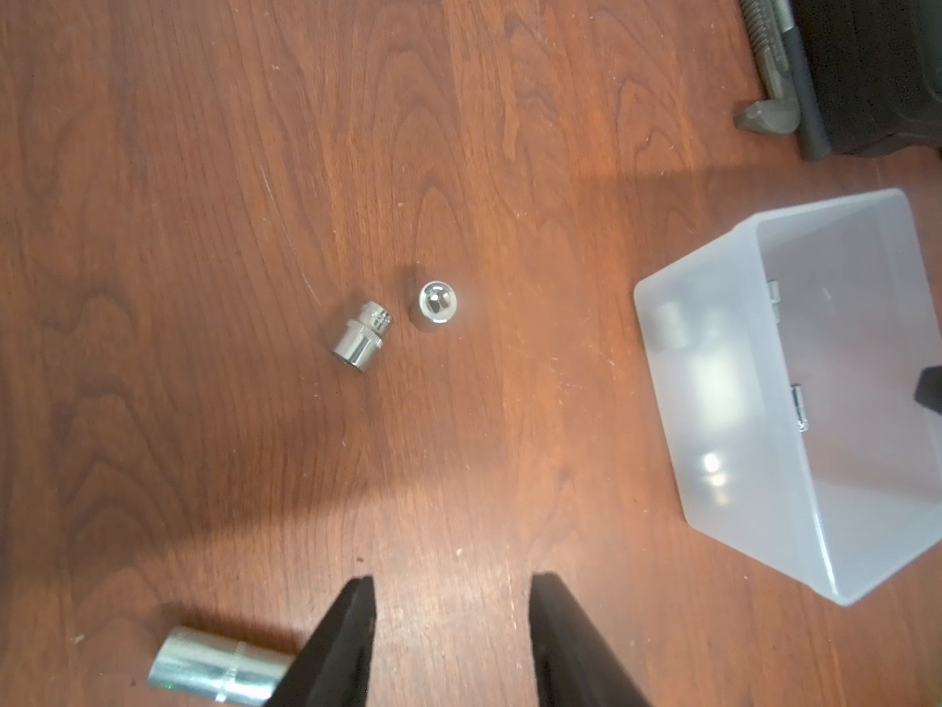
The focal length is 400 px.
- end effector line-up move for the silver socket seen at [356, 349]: left by 4.0cm, up by 2.1cm
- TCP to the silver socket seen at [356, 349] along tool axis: 8.0cm
